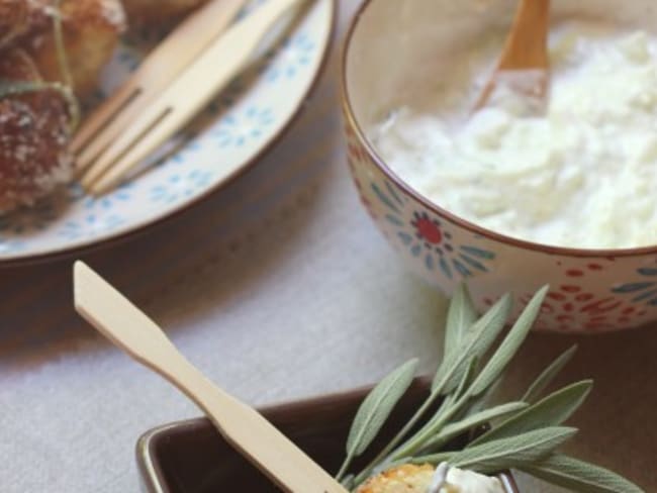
1. Depth to the spot at x=446, y=252, please.
[A] 32.2 cm
[B] 13.0 cm
[C] 20.4 cm
[D] 50.8 cm
D
2. What is the distance between the camera and the dark brown rectangular dish at x=230, y=471?
[A] 24.7 cm
[B] 46.9 cm
B
3. Between the fork tine at x=134, y=155 and the green herb leaf at x=512, y=450, which is further from where the shot was taken?
[A] the green herb leaf
[B] the fork tine
B
4. How far away from the viewer does the spot at x=580, y=47 sit?
[A] 29.3 cm
[B] 124.3 cm
[C] 14.2 cm
[D] 60.3 cm
D
